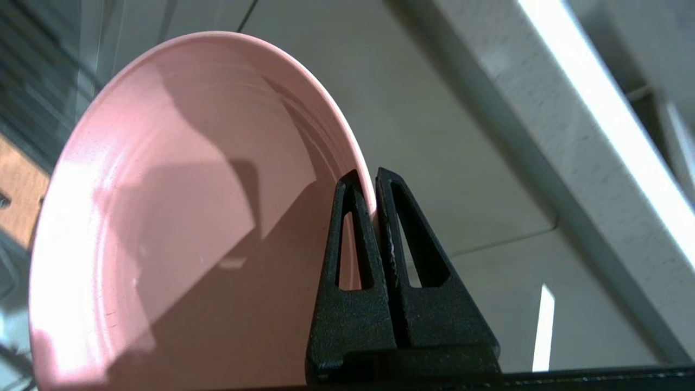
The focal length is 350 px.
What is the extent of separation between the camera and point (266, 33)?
33.2 centimetres

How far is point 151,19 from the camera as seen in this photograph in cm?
35.9

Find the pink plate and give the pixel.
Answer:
[179,217]

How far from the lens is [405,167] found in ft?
1.193

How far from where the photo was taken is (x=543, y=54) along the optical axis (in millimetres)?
225

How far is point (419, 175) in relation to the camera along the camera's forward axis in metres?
0.361

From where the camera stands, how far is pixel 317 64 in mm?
332

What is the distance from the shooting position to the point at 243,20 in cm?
34.7

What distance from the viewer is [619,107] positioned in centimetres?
24.2
